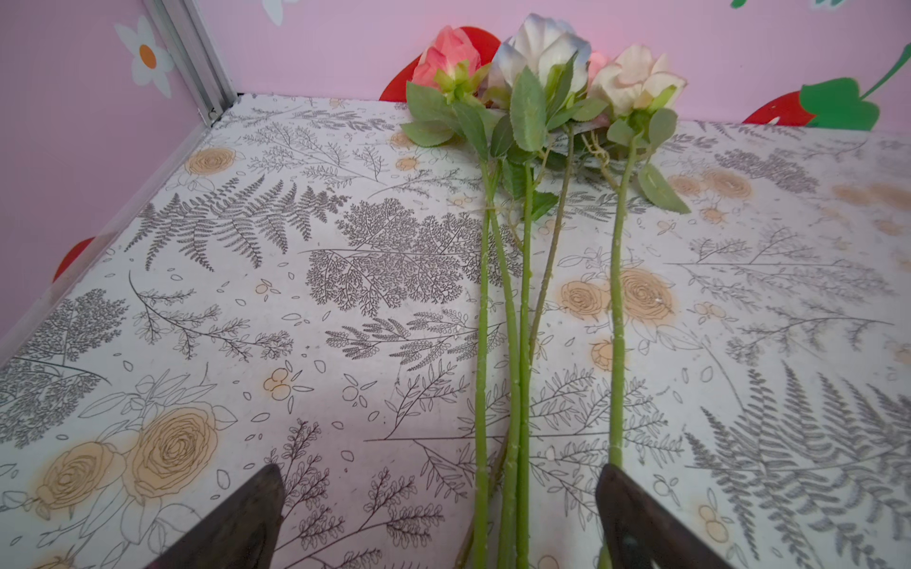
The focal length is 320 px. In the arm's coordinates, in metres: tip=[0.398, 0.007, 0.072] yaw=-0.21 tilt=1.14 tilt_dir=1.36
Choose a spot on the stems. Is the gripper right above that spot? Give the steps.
Stems: pixel (522, 345)
Where the gripper would land: (440, 512)
Gap right in the picture ≈ 0.048 m
Gap up in the picture ≈ 0.074 m
Picture right, in the arm's axes = (cos(yaw), sin(yaw)) = (cos(-0.21), sin(-0.21)) = (0.978, -0.208)
Picture up, in the arm's axes = (-sin(yaw), cos(yaw)) = (0.208, 0.978)
Move = gap right * picture right + gap up * picture up = 0.048 * (0.978, -0.208) + 0.074 * (0.208, 0.978) = (0.062, 0.062) m
Target = tip + move = (0.398, 0.007) + (0.062, 0.062) = (0.460, 0.069) m
Length of the move = sqrt(0.062^2 + 0.062^2) = 0.088 m
Lined up (within 0.02 m)? 0.088 >= 0.02, so no
